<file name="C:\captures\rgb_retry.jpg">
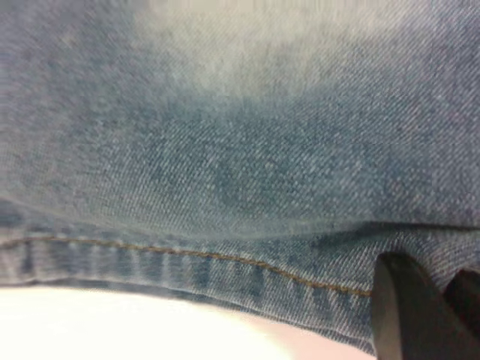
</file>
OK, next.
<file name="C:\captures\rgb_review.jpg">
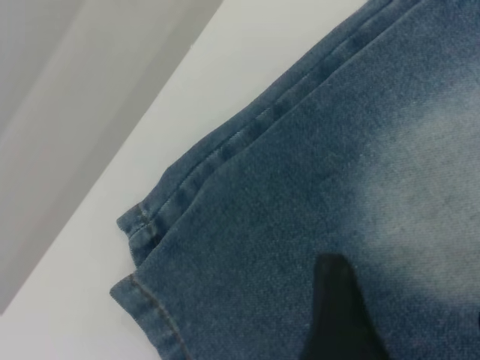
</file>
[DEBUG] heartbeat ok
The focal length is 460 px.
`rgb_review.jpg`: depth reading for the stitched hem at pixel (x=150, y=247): 0.261 metres
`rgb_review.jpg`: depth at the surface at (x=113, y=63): 0.302 metres
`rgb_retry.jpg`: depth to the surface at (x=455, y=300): 0.102 metres
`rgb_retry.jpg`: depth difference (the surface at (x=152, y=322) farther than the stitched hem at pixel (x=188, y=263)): 0.034 metres
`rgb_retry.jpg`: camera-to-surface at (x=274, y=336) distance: 0.180 metres
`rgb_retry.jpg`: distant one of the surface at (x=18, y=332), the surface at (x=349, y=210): The surface at (x=18, y=332)
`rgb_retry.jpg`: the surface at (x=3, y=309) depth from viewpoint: 0.189 metres
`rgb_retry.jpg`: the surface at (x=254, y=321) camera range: 0.179 metres
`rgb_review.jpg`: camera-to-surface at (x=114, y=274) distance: 0.272 metres
